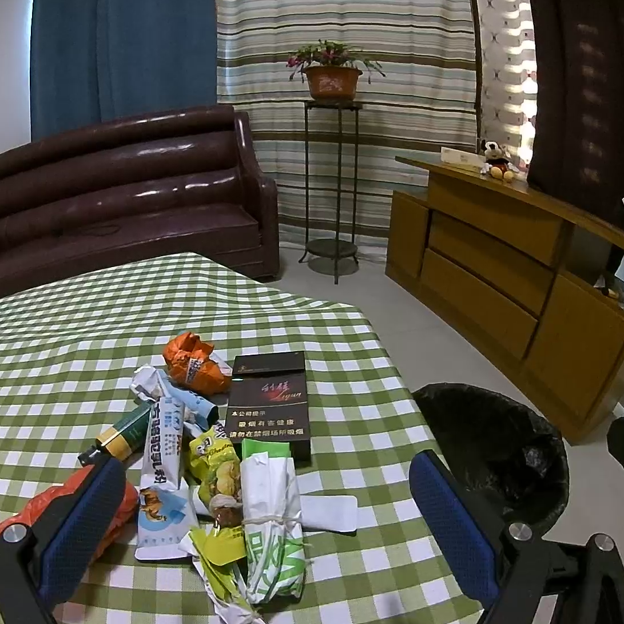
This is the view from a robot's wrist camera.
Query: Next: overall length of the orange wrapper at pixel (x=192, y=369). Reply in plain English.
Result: My estimate is 5.4 cm.
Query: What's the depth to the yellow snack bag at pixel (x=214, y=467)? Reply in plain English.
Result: 18.9 cm, roughly.
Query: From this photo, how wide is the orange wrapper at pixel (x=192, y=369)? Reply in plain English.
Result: Just about 3.4 cm.
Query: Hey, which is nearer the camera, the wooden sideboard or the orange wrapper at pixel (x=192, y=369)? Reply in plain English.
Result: the orange wrapper
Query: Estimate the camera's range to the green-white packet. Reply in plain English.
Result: The camera is 16.1 cm from the green-white packet.
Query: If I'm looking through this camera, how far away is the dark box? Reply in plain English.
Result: About 24.3 cm from the camera.
